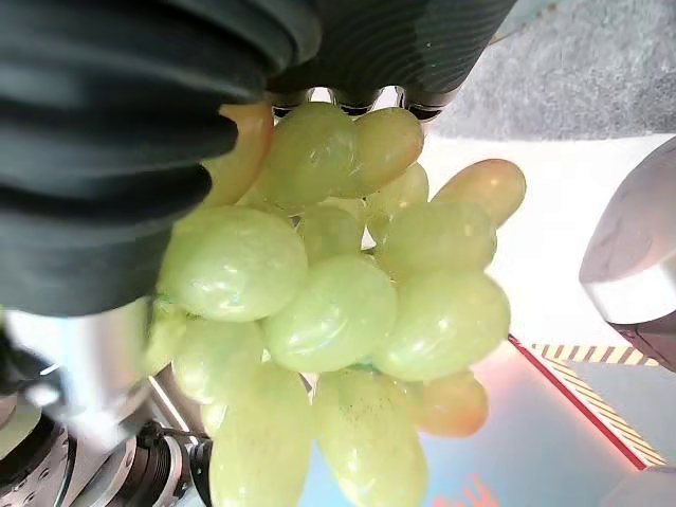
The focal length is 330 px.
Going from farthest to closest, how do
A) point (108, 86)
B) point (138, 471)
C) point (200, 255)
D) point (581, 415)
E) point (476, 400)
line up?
point (581, 415) → point (138, 471) → point (476, 400) → point (200, 255) → point (108, 86)

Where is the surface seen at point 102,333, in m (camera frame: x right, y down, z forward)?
(-0.053, 0.018, 0.073)

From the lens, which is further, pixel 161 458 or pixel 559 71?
pixel 559 71

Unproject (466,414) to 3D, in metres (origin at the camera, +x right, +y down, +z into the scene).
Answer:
(0.033, 0.042, 0.086)

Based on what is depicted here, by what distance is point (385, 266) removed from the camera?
0.092 m

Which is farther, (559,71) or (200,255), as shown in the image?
(559,71)

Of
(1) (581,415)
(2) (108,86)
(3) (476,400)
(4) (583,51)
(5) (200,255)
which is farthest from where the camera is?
(1) (581,415)

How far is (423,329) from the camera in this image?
0.076 m

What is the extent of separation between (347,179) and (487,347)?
0.057 m

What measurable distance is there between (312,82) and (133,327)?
7.7 cm

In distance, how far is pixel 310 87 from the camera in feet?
0.309

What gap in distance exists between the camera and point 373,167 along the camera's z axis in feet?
0.327

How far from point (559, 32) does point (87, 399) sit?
101.7 cm

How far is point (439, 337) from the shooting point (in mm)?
75

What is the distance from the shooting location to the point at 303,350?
7.5 cm

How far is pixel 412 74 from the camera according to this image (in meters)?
0.092

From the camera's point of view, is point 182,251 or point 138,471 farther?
point 138,471

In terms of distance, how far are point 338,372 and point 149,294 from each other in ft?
0.163

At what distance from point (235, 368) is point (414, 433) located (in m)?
0.049

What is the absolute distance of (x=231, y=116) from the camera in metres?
0.073

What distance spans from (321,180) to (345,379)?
0.054 metres

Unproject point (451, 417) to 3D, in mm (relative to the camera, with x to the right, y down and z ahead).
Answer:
(29, 43, 86)

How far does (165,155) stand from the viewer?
0.168 ft
